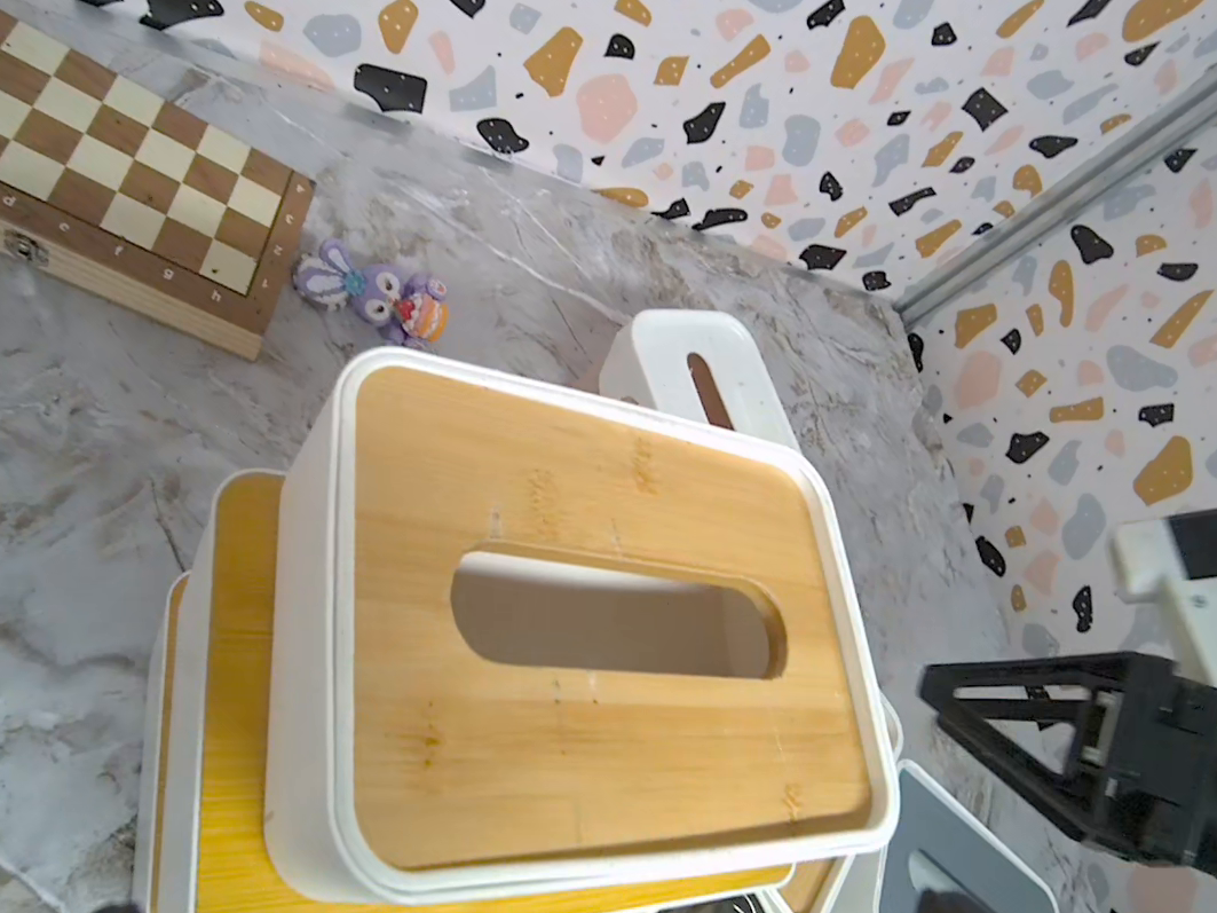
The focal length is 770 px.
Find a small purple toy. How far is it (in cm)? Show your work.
Pixel: (408, 309)
Edge pixels: (298, 265), (446, 323)
Apparent span = √((446 - 298)² + (323 - 265)²) = 159 px
Physical span ≈ 9.5 cm
Depth = focal length · physical span / apparent span = 770 · 9.5 / 159 = 46.0 cm
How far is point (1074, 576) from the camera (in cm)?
79.4
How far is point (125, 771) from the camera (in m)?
0.348
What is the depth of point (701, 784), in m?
0.193
